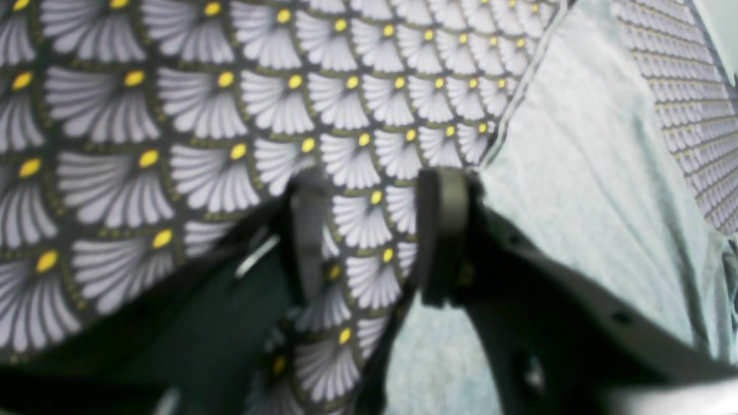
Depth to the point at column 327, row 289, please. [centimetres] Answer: 14.0 centimetres.
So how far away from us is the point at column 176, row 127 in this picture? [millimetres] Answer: 119 millimetres.
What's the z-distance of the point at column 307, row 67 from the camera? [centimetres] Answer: Roughly 14.9 centimetres from the viewpoint.
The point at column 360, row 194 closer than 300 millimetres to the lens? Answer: yes
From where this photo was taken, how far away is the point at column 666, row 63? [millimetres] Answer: Estimated at 363 millimetres.
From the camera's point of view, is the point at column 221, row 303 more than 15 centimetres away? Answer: no
